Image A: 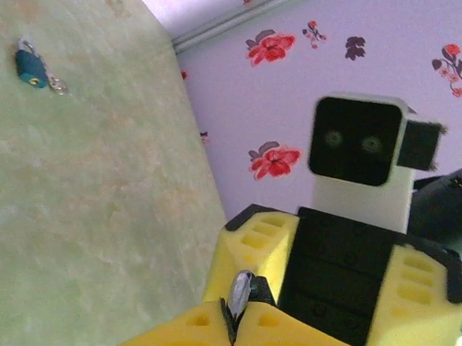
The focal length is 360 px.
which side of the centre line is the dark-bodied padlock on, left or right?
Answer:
left
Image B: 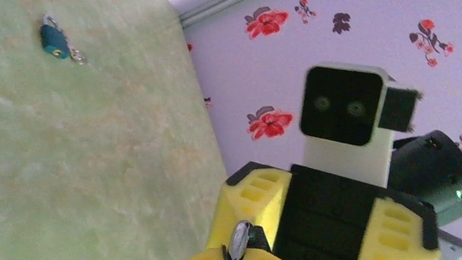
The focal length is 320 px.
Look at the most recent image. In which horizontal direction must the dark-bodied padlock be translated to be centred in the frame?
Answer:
right
